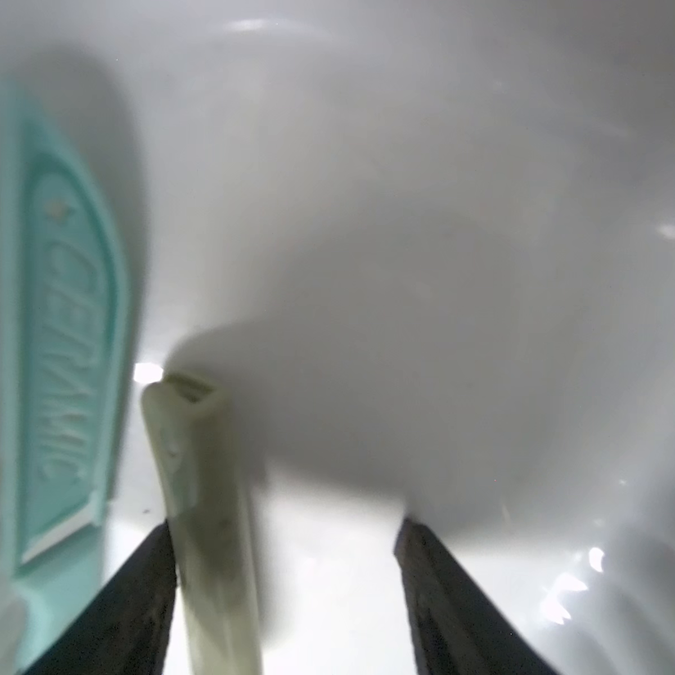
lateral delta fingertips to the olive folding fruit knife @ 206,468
0.019 m left.
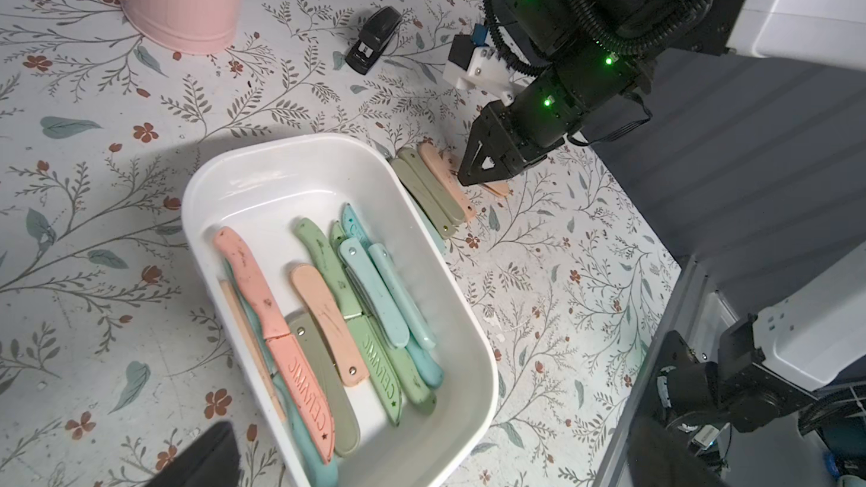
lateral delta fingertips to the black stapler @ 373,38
0.066 m left.
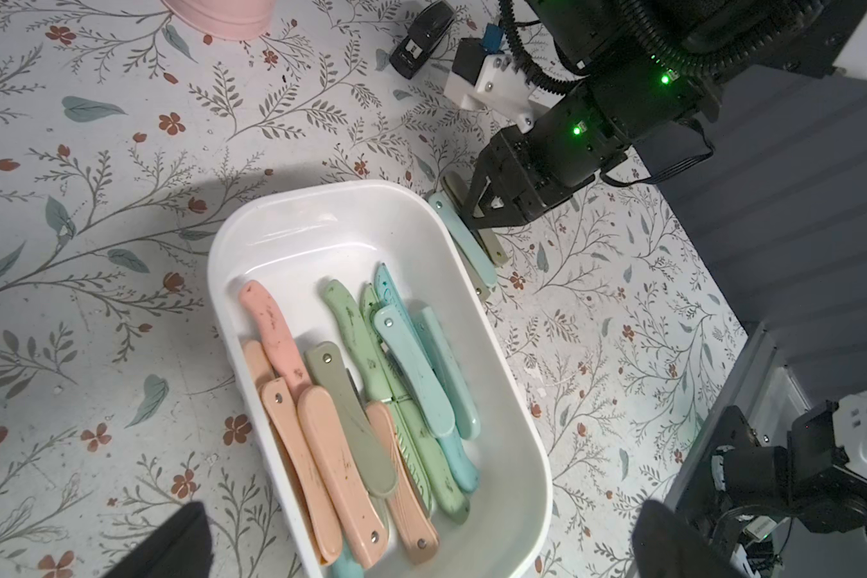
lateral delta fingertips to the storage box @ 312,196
0.068 m left.
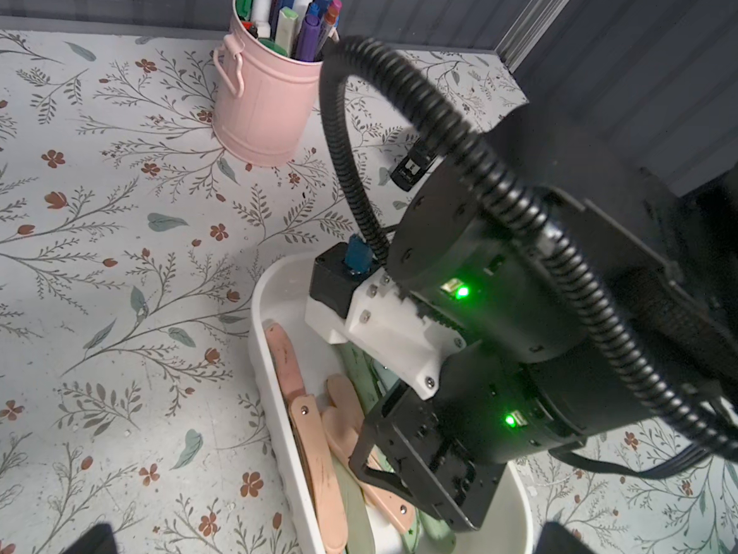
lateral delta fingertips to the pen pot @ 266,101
0.050 m left.
